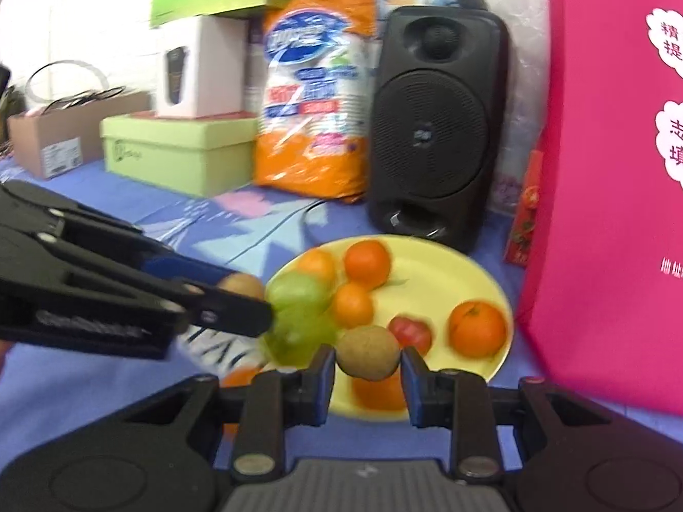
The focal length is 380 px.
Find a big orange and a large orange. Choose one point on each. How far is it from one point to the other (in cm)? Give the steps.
Big orange: pixel (351, 308), depth: about 26.1 cm
Large orange: pixel (477, 327), depth: about 23.9 cm
Offset in the image plane: about 8.3 cm
Depth offset = 26.1 - 23.9 = 2.2 cm
Straight-line distance = sqrt(offset in the image plane^2 + depth offset^2) = sqrt(8.3^2 + 2.2^2) = 8.6 cm
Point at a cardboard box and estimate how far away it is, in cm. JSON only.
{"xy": [60, 139], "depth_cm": 49.9}
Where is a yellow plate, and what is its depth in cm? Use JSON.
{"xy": [431, 276], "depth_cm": 32.4}
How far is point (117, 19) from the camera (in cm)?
59.9
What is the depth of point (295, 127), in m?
0.426
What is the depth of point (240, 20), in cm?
45.5
